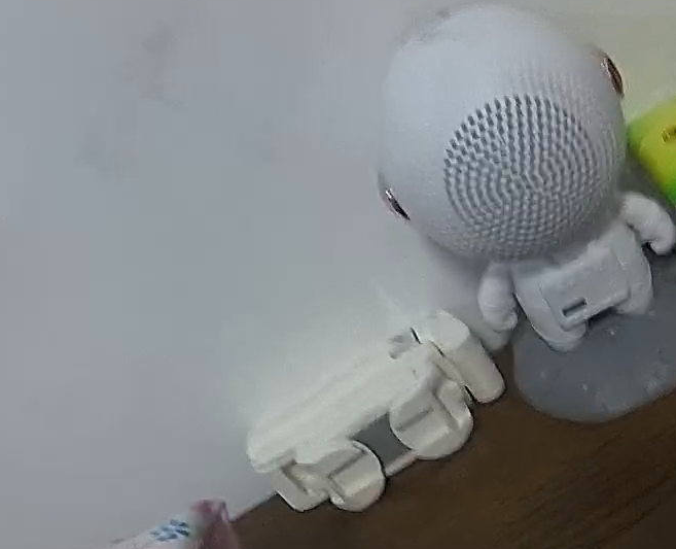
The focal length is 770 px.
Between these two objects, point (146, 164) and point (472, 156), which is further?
point (146, 164)

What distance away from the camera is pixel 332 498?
0.296m

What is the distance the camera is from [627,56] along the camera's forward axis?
0.283 metres

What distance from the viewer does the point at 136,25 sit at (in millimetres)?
254

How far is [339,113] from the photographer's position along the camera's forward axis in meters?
0.279

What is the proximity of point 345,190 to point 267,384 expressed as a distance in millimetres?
90

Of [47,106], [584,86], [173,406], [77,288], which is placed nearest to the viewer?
[584,86]

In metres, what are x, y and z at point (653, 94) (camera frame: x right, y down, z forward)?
(0.130, -0.075, 0.288)

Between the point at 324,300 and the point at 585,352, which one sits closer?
the point at 585,352

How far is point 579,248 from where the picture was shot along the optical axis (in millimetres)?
248

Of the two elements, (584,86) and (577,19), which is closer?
(584,86)

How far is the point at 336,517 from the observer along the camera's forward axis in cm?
29.6

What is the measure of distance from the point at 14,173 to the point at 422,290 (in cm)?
16.6

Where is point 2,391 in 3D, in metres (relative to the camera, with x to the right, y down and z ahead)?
(-0.144, 0.049, 0.307)

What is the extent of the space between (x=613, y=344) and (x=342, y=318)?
4.37 inches

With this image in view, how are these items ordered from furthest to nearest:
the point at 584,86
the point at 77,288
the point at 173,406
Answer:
1. the point at 173,406
2. the point at 77,288
3. the point at 584,86

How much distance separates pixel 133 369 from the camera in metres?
0.312

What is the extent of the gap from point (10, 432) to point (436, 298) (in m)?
0.196

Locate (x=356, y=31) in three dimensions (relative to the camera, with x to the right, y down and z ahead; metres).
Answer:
(0.010, -0.087, 0.267)

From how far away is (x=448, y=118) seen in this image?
0.711 ft

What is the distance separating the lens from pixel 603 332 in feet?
0.863

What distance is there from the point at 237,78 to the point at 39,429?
0.176 m

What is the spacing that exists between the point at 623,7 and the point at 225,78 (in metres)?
0.156
